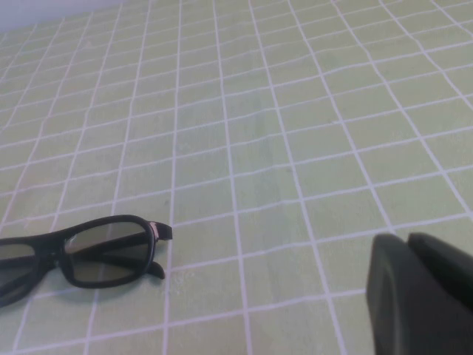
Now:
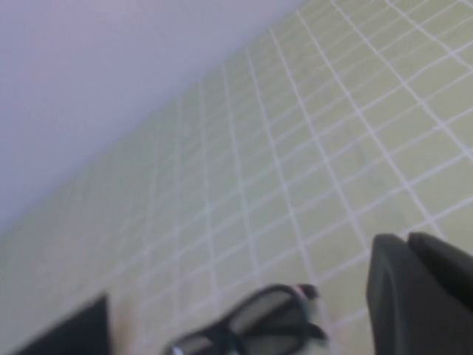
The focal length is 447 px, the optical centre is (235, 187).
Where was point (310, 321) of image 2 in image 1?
[154, 259]
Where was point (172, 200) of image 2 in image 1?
[45, 108]
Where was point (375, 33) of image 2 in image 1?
[309, 25]
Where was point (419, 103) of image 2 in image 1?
[327, 98]
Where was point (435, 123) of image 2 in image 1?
[336, 119]
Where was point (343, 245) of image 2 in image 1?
[214, 199]
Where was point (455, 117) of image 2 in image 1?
[355, 119]
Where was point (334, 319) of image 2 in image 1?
[180, 265]
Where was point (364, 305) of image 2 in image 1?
[214, 259]
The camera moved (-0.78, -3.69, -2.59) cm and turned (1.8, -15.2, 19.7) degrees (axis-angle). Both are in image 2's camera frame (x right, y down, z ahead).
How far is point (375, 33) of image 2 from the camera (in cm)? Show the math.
Same point in image 1: (309, 25)
Lens distortion: small
Without the rotation = (309, 25) rotated by (-1.8, 15.2, -19.7) degrees = (373, -6)
Shift in y = -6 - 33 = -39 px
Pixels from centre = -6 - 187 = -193 px
Depth = (focal length × move down - pixels from centre × move ahead) / shift = (447 × (-3.69) - (-193) × (-2.59)) / (-39) = (-1649.43 - 499.87) / (-39) = -2149.3 / (-39) = 55.1 cm
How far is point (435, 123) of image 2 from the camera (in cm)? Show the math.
Same point in image 1: (336, 119)
Lens distortion: small
Without the rotation = (336, 119) rotated by (-1.8, 15.2, -19.7) degrees = (438, 73)
Shift in y = 73 - 123 = -50 px
Pixels from centre = 73 - 187 = -114 px
Depth = (focal length × move down - pixels from centre × move ahead) / shift = (447 × (-3.69) - (-114) × (-2.59)) / (-50) = (-1649.43 - 295.26) / (-50) = -1944.69 / (-50) = 38.9 cm
